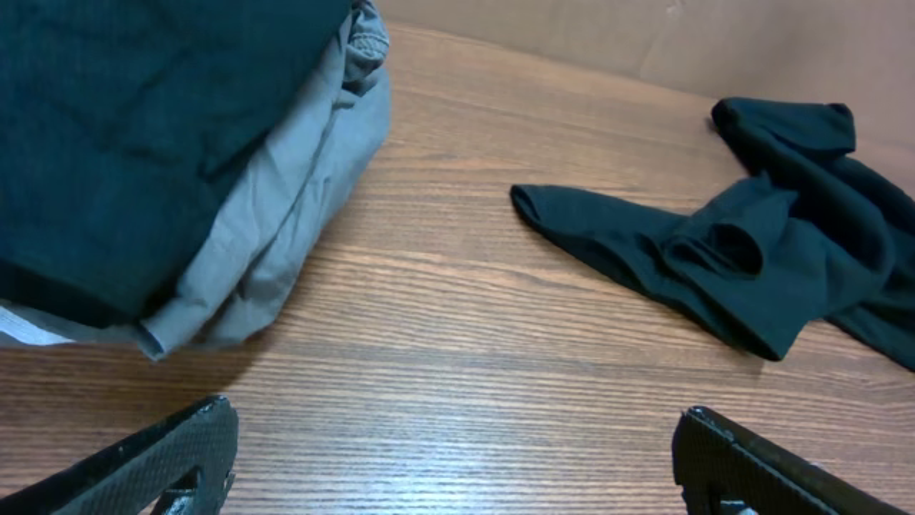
how far to strafe and how far to raise or lower to aim at the grey garment seen at (x=303, y=172)
Give it in millimeters.

65 millimetres left and 19 millimetres up, roughly.

Distance the end effector must still advance to come level with the black fabric seen at (x=792, y=255) in millimeters?

266 millimetres ahead.

Compared with the jaws, is the black fabric seen at (x=792, y=255) on the left or the right?

Right.

